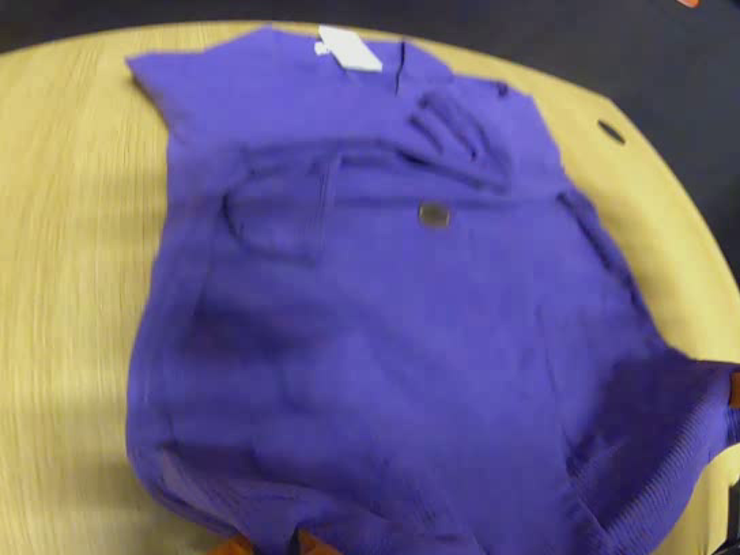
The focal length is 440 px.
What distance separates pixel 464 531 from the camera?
20.8cm

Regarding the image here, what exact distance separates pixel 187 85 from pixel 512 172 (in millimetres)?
290

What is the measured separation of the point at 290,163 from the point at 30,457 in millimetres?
271

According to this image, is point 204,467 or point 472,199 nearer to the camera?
point 204,467

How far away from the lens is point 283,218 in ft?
0.891

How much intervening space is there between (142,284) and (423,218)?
0.199 m

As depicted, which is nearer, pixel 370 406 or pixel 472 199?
pixel 370 406

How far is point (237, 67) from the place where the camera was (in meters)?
0.361

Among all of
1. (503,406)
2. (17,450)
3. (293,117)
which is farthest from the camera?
(293,117)

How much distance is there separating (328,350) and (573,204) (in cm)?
30.6

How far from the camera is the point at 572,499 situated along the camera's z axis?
0.233m

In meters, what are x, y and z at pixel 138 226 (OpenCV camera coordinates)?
(-0.146, -0.044, 0.254)

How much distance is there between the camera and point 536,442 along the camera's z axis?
0.839 feet

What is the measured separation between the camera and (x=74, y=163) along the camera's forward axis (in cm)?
26.7

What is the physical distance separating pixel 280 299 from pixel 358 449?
10.5cm

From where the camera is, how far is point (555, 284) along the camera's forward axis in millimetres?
332

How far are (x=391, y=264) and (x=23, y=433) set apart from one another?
0.251 meters

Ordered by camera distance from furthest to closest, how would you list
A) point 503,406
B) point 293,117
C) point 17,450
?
point 293,117 > point 503,406 > point 17,450

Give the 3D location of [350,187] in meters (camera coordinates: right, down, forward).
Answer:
(-0.011, -0.073, 0.302)

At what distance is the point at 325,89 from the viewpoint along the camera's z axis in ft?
1.232

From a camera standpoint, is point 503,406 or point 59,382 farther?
point 503,406

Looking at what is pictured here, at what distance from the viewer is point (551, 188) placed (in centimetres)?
39.0

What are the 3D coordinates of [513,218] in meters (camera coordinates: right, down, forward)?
(0.120, -0.060, 0.349)
